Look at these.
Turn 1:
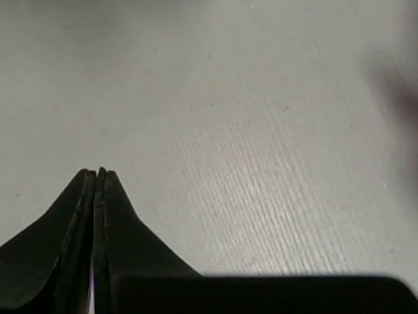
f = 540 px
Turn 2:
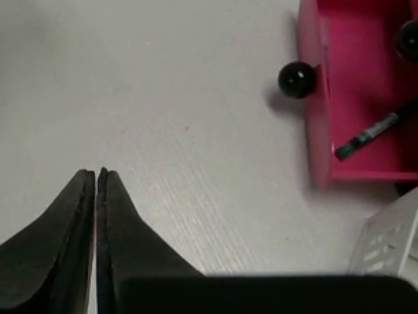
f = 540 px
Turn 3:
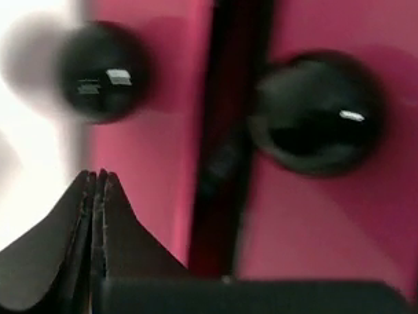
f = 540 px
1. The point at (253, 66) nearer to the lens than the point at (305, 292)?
no
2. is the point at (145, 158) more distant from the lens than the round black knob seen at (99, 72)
yes
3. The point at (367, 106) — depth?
about 12.6 cm
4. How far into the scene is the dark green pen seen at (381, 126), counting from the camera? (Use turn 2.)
about 45.6 cm
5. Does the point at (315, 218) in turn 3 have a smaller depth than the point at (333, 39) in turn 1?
yes
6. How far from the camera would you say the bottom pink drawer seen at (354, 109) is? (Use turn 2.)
about 47.2 cm
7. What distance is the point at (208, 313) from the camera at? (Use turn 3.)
about 3.4 cm
